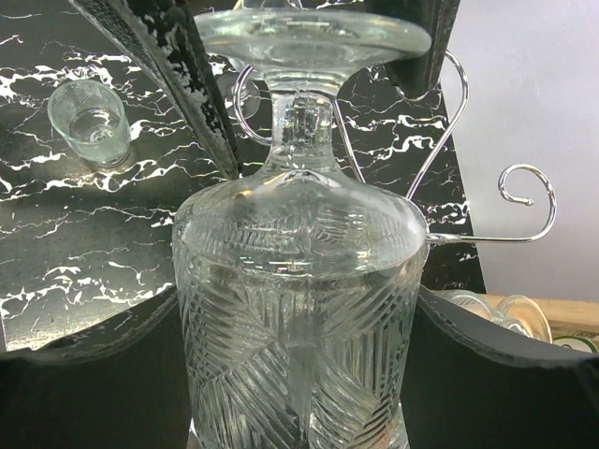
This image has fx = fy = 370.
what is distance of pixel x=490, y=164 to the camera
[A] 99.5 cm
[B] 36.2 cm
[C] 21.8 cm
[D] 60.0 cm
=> [D] 60.0 cm
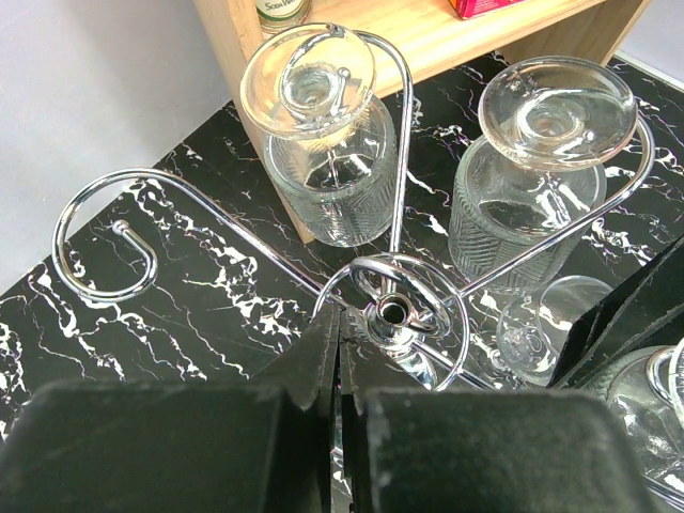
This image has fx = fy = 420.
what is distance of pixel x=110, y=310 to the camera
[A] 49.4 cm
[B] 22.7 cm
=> [A] 49.4 cm
